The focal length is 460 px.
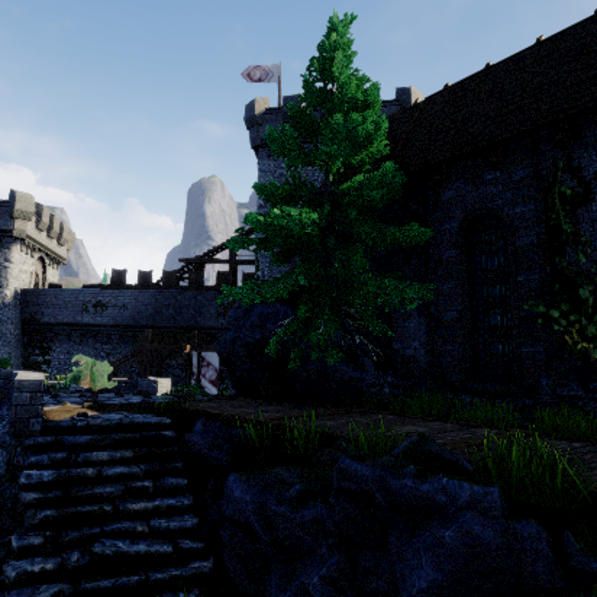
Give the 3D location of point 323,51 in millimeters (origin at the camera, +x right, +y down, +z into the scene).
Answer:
(593, -6227, 11607)

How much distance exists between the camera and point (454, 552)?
3508 millimetres

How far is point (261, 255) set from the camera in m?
30.9

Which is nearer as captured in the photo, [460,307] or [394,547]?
[394,547]

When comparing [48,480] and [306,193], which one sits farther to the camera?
[306,193]

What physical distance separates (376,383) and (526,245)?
452cm

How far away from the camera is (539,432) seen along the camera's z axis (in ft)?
24.1

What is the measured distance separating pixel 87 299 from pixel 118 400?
25.4 metres

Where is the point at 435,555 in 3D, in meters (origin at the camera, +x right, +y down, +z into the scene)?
(0.97, 1.86, 3.56)

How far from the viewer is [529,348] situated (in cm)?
1027

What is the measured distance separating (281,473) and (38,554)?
3.05 meters

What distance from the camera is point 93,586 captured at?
4941mm

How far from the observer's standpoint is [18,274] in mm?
32033

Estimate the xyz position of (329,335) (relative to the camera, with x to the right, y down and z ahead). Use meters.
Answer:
(0.66, 0.82, 10.73)

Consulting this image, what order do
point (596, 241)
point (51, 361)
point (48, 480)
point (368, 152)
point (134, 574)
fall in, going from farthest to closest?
point (51, 361), point (368, 152), point (596, 241), point (48, 480), point (134, 574)

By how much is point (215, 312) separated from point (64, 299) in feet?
37.1

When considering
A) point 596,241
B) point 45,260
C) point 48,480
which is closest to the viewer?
point 48,480

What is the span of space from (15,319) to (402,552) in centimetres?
3437

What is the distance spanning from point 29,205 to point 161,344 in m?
14.0

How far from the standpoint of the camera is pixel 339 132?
33.5ft

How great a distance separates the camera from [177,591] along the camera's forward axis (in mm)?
5317

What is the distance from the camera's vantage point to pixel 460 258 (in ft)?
38.0

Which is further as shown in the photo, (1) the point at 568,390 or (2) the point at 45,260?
(2) the point at 45,260
